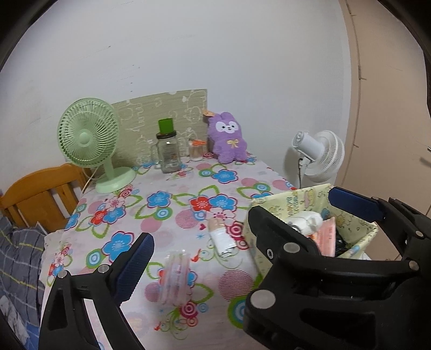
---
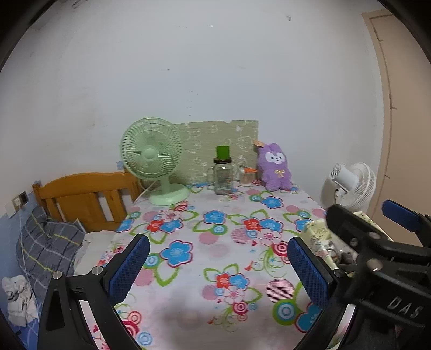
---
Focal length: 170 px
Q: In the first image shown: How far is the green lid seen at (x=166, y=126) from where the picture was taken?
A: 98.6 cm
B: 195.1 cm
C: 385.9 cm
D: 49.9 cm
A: D
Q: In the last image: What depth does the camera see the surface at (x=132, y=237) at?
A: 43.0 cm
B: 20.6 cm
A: A
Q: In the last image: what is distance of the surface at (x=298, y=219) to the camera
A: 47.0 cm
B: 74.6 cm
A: A
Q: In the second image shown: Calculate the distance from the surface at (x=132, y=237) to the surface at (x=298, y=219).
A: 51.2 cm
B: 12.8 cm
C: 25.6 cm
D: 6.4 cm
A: A
